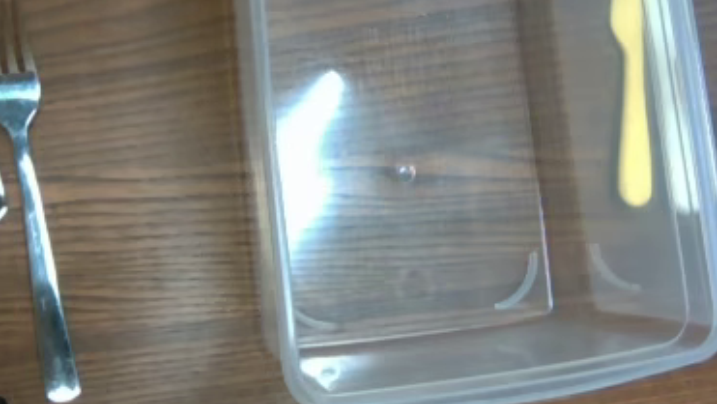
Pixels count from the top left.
- Where along the depth axis is pixel <619, 211>, counting from the camera (meters)? Leave out the unit.
= 0.325
- Where along the depth axis is pixel <696, 302>, counting from the camera (meters)? Leave out the unit.
= 0.265
- Where along the depth axis is pixel <681, 99>, counting from the camera (meters)? Leave out the unit.
= 0.271
- Where along the depth axis is pixel <439, 130>, counting from the camera (meters)? Leave out the unit.
= 0.340
- Where along the depth axis is pixel <638, 159>, counting from the camera (meters)? Leave out the unit.
= 0.301
- Where along the depth axis is pixel <0, 55>, counting from the camera (meters)? Leave out the unit.
= 0.271
